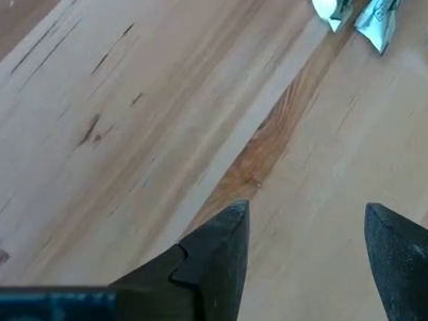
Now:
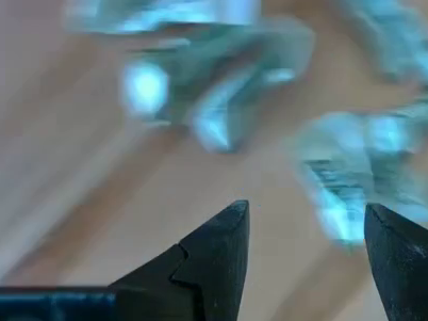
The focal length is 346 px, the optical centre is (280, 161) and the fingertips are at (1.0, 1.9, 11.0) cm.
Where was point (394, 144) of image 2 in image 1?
out of view
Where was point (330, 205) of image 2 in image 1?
out of view
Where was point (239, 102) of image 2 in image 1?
[388, 7]
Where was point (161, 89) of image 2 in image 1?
out of view
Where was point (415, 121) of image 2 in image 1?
out of view
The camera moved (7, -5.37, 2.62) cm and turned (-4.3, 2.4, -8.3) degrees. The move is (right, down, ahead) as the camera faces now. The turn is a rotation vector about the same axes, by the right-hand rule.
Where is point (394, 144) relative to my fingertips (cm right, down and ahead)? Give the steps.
Same point in image 1: out of view, so can't triangulate
Depth ~ 15.5 cm
Right of the camera = (x - centre x) * depth / focal length = (394 - 280) * 15.5 / 346 = 5.1 cm
Down from the camera = (y - centre y) * depth / focal length = (144 - 161) * 15.5 / 346 = -0.8 cm
From the fingertips = (right, down, depth) - fingertips = (5.1, -0.8, 15.5) - (1.0, 1.9, 11.0) = (4.1, -2.7, 4.5) cm
Would the fingertips close on that exact spot? no
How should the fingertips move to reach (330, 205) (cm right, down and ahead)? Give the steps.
Same point in image 1: out of view, so can't triangulate
Depth ~ 15.0 cm
Right of the camera = (x - centre x) * depth / focal length = (330 - 280) * 15.0 / 346 = 2.2 cm
Down from the camera = (y - centre y) * depth / focal length = (205 - 161) * 15.0 / 346 = 1.9 cm
From the fingertips = (right, down, depth) - fingertips = (2.2, 1.9, 15.0) - (1.0, 1.9, 11.0) = (1.2, 0.0, 4.0) cm
Would the fingertips close on that exact spot? no
